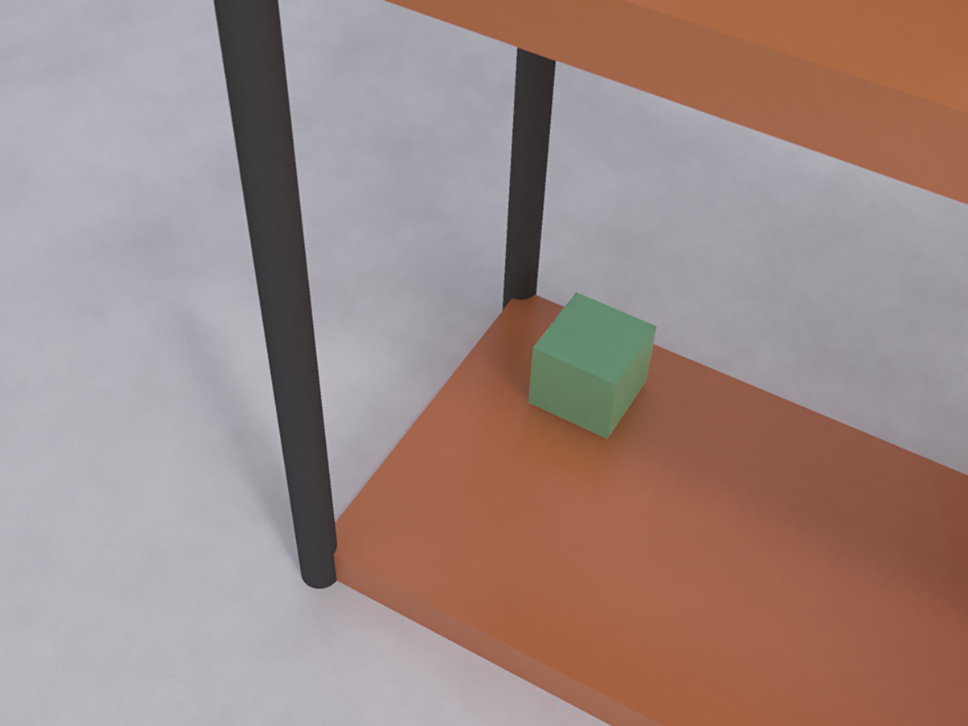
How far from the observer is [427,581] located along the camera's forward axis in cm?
44.0

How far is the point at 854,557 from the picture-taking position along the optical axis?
45.2 cm

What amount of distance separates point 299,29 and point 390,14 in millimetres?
53

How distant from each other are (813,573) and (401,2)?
0.907 feet

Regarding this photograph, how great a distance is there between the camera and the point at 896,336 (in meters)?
0.551

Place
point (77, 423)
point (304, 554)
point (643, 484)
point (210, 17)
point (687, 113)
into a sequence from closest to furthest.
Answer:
1. point (304, 554)
2. point (643, 484)
3. point (77, 423)
4. point (687, 113)
5. point (210, 17)

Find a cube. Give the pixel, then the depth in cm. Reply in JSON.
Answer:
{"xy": [590, 364], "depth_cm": 46.4}

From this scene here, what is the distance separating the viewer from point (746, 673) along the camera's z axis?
16.53 inches

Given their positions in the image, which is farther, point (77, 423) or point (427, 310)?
point (427, 310)

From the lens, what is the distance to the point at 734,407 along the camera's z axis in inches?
19.59

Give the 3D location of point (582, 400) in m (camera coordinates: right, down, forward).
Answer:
(0.038, 0.014, 0.476)

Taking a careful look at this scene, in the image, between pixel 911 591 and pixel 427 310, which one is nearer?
pixel 911 591

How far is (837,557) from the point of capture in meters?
0.452

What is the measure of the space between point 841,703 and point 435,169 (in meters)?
0.327

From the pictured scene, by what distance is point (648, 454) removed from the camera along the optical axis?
0.481m

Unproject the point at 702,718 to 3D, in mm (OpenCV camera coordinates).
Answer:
(72, 117, 409)

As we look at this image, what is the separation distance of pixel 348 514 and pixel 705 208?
0.827ft

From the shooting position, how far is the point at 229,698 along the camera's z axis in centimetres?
42.8
